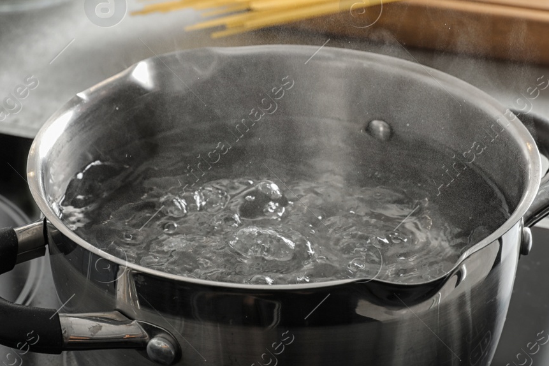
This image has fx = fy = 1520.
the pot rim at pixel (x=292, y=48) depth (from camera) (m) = 0.620
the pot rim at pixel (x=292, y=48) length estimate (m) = 0.195
